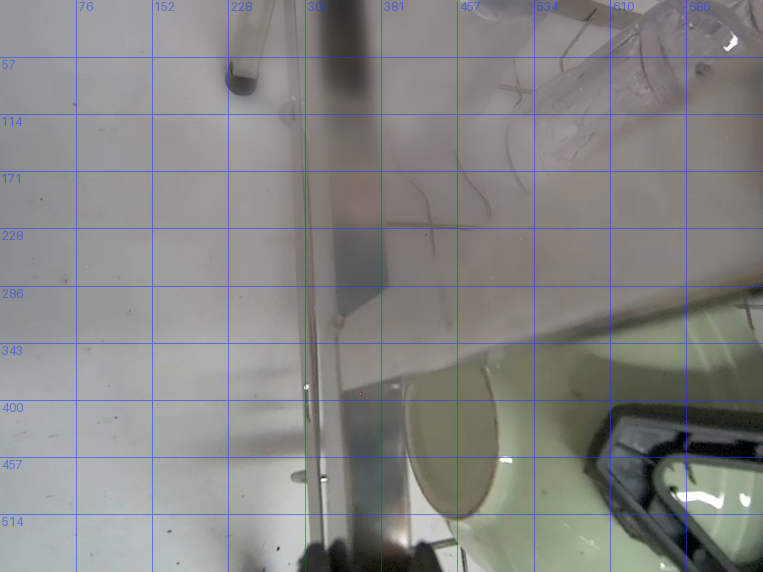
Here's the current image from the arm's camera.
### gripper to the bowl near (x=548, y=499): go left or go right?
Right

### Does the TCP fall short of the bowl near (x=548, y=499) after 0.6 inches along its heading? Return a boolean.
True

